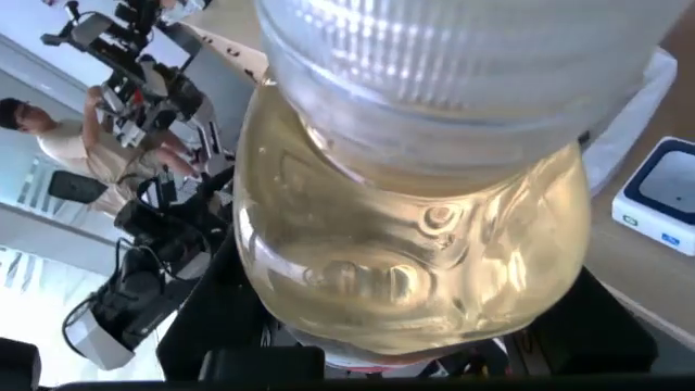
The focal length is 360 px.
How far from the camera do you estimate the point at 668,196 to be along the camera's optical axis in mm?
432

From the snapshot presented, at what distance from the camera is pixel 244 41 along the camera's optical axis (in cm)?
113.0

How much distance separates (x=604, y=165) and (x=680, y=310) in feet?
0.64

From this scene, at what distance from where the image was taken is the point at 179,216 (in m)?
0.60

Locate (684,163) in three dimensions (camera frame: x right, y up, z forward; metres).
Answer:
(0.417, 0.035, 0.434)

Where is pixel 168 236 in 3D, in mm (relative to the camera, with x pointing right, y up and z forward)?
(-299, -74, 594)

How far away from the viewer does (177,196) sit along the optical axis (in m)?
0.61

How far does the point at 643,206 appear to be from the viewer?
44.2 centimetres

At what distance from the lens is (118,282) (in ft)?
1.97

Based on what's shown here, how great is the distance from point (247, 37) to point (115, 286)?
0.86 m

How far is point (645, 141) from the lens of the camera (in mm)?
513

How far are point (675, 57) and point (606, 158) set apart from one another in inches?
9.75

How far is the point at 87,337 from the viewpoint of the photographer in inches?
22.60

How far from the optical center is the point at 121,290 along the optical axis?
0.60 meters

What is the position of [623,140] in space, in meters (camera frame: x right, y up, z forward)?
(0.373, 0.069, 0.473)

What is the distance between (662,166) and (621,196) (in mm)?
58
